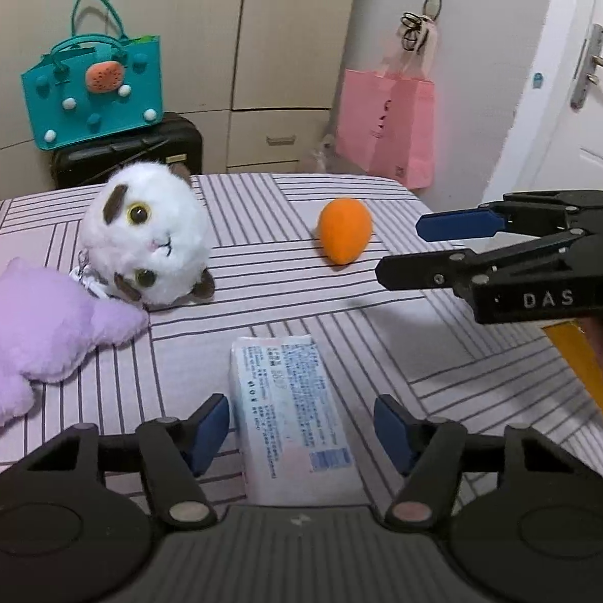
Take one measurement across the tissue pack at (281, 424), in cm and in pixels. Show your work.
True size ≈ 4.2 cm
Edge pixels: (237, 431), (339, 415)
Size in the image = √((339 − 237)² + (431 − 415)²) = 103 px
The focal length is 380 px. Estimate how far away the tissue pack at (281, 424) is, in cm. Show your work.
Depth = focal length × true size ÷ size in the image = 380 × 4.2 ÷ 103 = 15.5 cm
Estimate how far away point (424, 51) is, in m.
0.678
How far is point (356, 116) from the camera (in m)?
0.875
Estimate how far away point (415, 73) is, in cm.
72.2
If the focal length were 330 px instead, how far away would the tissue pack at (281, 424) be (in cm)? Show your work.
Depth = focal length × true size ÷ size in the image = 330 × 4.2 ÷ 103 = 13.5 cm
